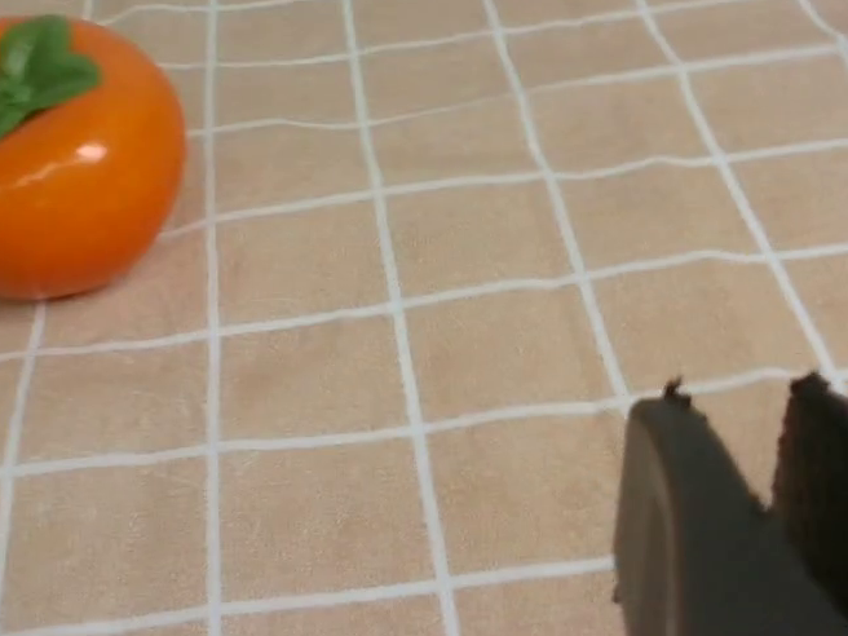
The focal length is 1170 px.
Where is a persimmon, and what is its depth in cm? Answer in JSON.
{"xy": [25, 148], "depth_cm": 28.7}
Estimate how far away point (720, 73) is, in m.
0.351
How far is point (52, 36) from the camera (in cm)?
31.3
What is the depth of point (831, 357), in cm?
27.0
